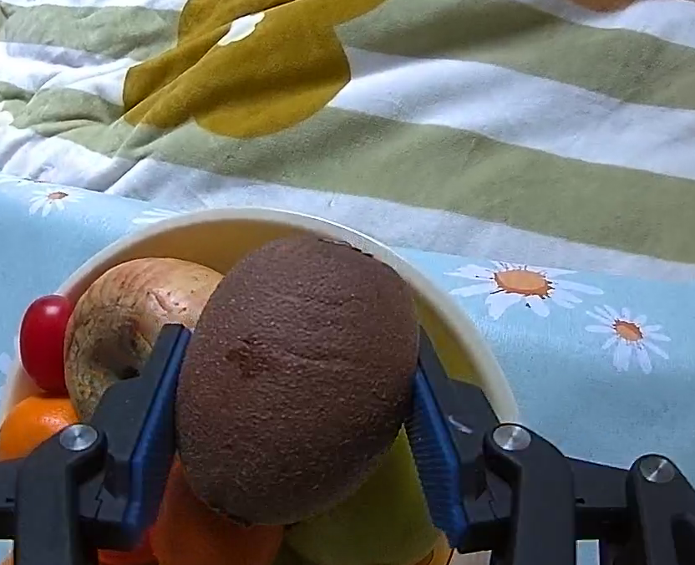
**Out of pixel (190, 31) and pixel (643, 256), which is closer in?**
Closer: pixel (643, 256)

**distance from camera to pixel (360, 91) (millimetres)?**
The camera is 415 millimetres from pixel (360, 91).

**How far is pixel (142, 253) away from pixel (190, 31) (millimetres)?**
424 millimetres or so.

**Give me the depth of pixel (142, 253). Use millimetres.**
Somewhere near 181 millimetres.

